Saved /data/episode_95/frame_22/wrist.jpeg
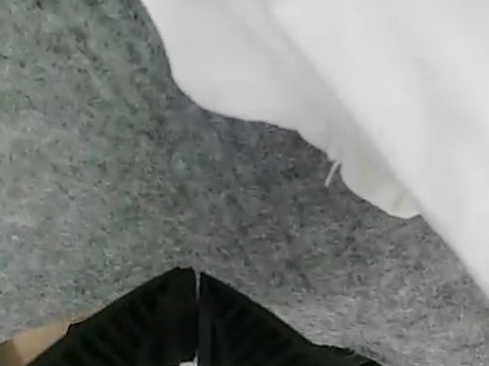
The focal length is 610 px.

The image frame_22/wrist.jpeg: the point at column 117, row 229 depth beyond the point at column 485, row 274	9.7 cm.
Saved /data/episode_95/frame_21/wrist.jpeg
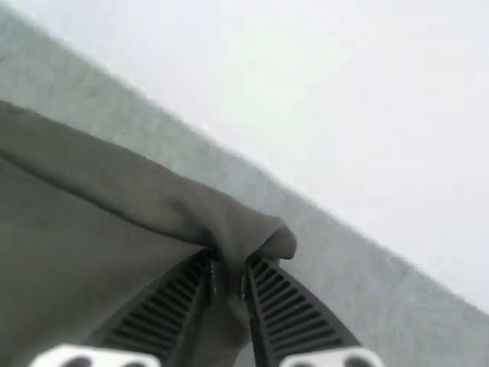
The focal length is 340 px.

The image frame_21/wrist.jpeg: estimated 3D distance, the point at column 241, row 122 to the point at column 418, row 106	15.5 cm.
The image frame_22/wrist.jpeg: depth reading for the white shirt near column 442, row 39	8.8 cm.
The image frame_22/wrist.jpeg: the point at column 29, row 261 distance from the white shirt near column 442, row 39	17.2 cm.
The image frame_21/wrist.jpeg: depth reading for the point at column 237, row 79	29.9 cm.
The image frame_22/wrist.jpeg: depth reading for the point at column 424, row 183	9.6 cm.
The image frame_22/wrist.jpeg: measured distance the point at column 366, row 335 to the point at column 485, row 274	10.7 cm.
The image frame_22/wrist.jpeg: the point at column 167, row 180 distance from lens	18.6 cm.
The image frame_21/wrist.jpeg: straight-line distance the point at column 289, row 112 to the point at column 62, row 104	18.8 cm.
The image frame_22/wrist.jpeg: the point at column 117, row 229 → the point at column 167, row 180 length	2.9 cm.
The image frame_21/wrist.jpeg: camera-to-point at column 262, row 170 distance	35.5 cm.
